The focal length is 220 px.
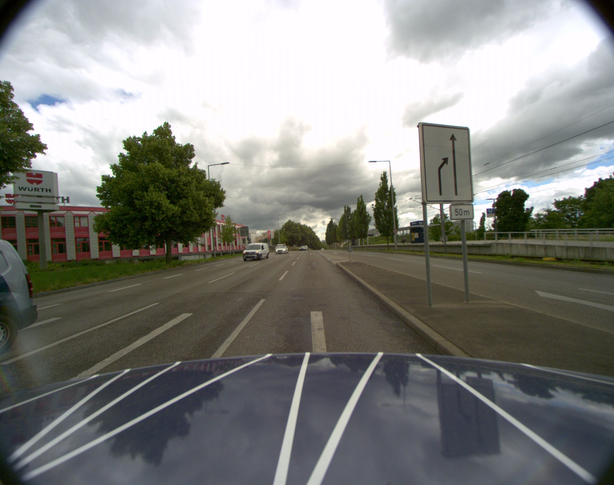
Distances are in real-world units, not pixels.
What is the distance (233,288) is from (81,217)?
3429 centimetres

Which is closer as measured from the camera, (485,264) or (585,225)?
(485,264)

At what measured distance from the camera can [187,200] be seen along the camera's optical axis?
1715cm

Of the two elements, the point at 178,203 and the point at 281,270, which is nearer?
the point at 281,270

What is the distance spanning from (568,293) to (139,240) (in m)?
21.8

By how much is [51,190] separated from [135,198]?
385 inches

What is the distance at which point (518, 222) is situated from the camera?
41.8 meters

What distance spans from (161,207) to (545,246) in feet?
88.6

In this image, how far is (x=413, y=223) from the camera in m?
35.4

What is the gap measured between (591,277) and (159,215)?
852 inches

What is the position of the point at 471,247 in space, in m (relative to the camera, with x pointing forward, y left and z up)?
(21.80, -16.56, -0.31)

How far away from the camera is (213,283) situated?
9.61 m

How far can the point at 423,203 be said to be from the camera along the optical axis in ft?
13.6

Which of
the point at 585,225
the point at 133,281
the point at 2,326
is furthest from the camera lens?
the point at 585,225

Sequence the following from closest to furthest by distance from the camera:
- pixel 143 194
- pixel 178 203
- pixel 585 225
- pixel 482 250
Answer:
pixel 143 194 → pixel 178 203 → pixel 482 250 → pixel 585 225

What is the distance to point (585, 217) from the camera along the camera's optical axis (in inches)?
1149

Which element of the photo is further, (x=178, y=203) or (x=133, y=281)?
(x=178, y=203)

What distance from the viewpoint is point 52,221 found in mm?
27317

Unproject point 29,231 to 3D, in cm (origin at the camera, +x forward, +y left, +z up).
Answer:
(2648, 3427, 170)

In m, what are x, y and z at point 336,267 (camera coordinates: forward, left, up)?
(13.21, -1.75, -1.40)

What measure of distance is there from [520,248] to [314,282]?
1857cm

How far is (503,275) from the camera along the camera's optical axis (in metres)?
8.74

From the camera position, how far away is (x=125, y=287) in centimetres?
985
